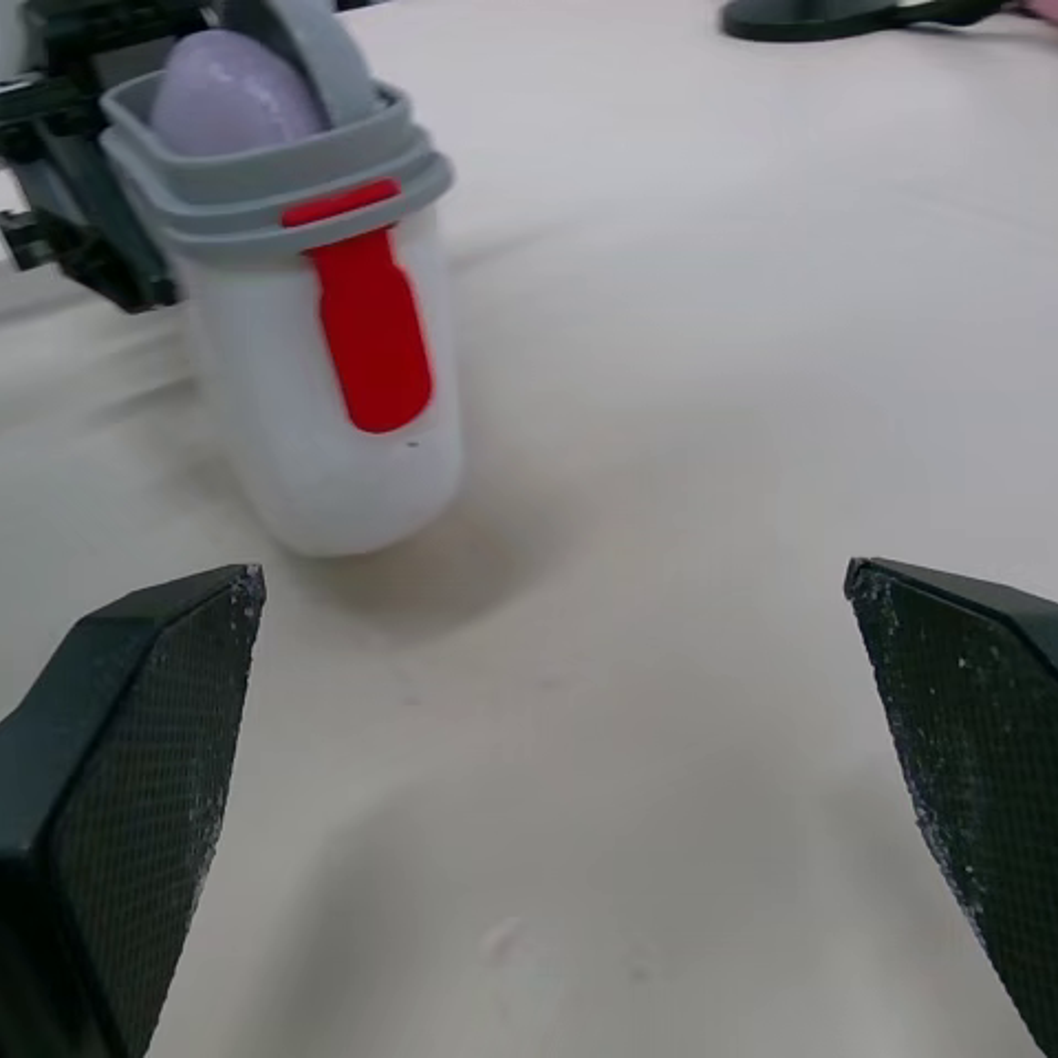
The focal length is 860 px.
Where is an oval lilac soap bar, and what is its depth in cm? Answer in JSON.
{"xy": [234, 98], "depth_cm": 13.2}
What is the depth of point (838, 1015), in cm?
8.8
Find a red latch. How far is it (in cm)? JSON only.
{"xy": [371, 320], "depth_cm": 14.1}
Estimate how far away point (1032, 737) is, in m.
0.069
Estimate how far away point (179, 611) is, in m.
0.079
